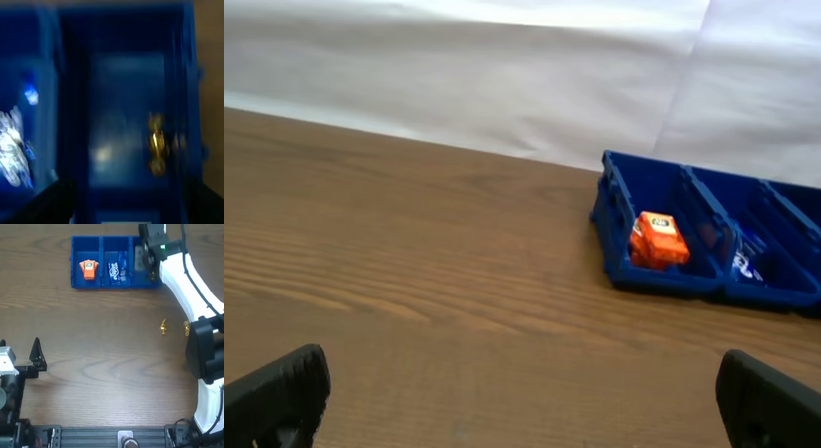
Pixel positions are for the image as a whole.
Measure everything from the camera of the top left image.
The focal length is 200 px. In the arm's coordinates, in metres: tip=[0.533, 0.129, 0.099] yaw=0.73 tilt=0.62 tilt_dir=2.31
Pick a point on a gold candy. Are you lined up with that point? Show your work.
Gold candy: pixel (157, 148)
Where the gripper would land if it went straight down: (133, 157)
Gap right in the picture ~ 0.021 m
Gap up in the picture ~ 0.010 m
Picture right, in the arm's axes = (cos(yaw), sin(yaw)) = (cos(0.73), sin(0.73)) = (0.745, 0.667)
Picture up, in the arm's axes = (-sin(yaw), cos(yaw)) = (-0.667, 0.745)
Move = gap right * picture right + gap up * picture up = 0.021 * (0.745, 0.667) + 0.010 * (-0.667, 0.745) = (0.009, 0.021) m
Goal = tip + move = (0.533, 0.129) + (0.009, 0.021) = (0.542, 0.150) m
Distance to move = sqrt(0.009**2 + 0.021**2) = 0.023 m
Lined up (within 0.02 m)? 0.023 >= 0.02, so no
